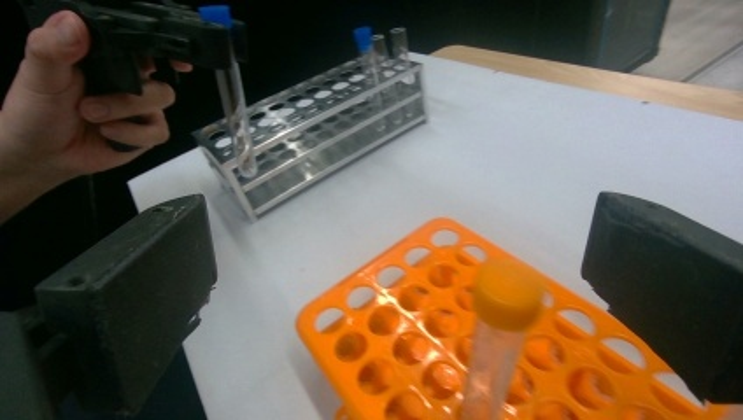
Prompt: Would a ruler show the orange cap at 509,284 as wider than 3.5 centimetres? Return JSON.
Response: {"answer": false}

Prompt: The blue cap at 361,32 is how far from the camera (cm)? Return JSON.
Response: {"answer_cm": 37.6}

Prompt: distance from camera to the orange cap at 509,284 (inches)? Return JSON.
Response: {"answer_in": 4.4}

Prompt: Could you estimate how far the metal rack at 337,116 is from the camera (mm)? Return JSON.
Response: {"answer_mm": 416}

